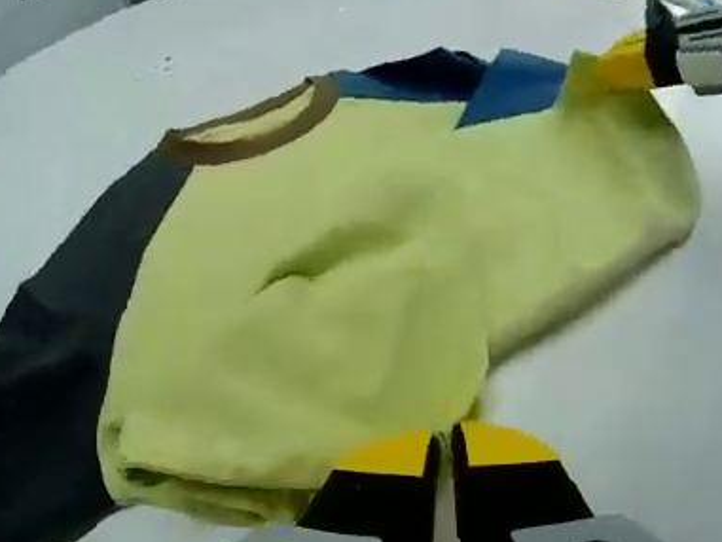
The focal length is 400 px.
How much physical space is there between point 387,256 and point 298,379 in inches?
2.41

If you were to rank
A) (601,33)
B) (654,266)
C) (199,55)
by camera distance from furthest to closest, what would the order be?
1. (601,33)
2. (199,55)
3. (654,266)

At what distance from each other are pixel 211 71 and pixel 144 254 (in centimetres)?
23.5

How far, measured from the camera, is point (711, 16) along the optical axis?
135 mm

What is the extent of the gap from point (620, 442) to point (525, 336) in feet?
0.193

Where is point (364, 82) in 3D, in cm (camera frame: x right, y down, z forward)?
(-0.1, -14.4, 28.7)

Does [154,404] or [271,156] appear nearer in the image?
[154,404]

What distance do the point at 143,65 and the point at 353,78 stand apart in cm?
27.3

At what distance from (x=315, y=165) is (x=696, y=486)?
0.245 m

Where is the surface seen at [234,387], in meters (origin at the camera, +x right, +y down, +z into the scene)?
(-0.046, 0.040, 0.133)

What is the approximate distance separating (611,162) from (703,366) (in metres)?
0.138

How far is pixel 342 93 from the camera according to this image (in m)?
0.275

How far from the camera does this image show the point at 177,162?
22.9 cm

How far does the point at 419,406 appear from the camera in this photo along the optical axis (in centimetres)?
12.4

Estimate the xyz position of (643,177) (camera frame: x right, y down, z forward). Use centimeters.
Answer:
(17.0, -5.7, 19.6)

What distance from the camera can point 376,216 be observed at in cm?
16.6

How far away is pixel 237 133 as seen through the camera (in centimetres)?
24.4

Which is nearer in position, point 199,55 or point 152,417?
point 152,417

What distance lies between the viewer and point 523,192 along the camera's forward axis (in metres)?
0.197

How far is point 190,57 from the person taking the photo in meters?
0.364

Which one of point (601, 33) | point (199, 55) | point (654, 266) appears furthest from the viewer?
point (601, 33)

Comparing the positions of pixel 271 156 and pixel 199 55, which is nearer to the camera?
pixel 271 156

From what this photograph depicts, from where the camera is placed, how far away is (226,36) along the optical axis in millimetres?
400
